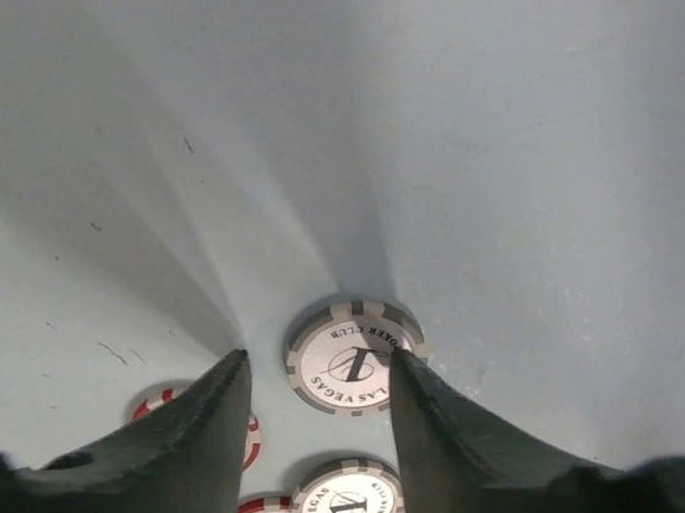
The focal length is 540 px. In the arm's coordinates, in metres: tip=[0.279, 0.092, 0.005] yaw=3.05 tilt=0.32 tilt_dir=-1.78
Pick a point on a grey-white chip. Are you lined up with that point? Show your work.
Grey-white chip: at (354, 357)
Where the gripper would land: (317, 363)
Gap right in the image ≈ 0.011 m
Gap up in the image ≈ 0.001 m
Image right, in the arm's axes = (cos(yaw), sin(yaw)) = (cos(3.05), sin(3.05)) = (-0.996, 0.091)
Image up, in the arm's axes = (-sin(yaw), cos(yaw)) = (-0.091, -0.996)
Move = gap right × image right + gap up × image up = 0.011 × (-0.996, 0.091) + 0.001 × (-0.091, -0.996) = (-0.011, 0.000) m
Target = tip + move = (0.279, 0.092) + (-0.011, 0.000) = (0.268, 0.092) m
Length of the move = √((-0.011)² + 0.000²) = 0.011 m
Lined up (within 0.02 m)? 0.011 < 0.02, so yes
